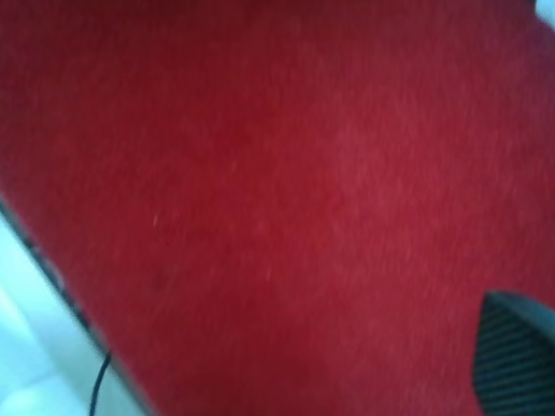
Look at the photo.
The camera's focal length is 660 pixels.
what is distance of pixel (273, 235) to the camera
36.2 cm
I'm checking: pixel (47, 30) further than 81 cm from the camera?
no
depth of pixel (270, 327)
36.1 cm
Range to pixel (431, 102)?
36.3 cm
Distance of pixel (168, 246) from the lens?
36.1 cm
